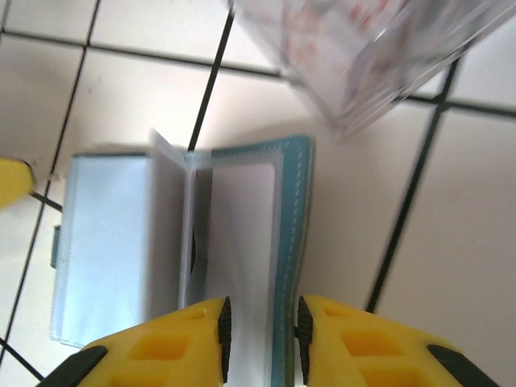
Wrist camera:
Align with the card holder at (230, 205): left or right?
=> The answer is left.
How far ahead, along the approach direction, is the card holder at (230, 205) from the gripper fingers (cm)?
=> 5.7 cm forward.
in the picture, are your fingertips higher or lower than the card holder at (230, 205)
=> In the picture, the fingertips appear lower than the card holder at (230, 205).
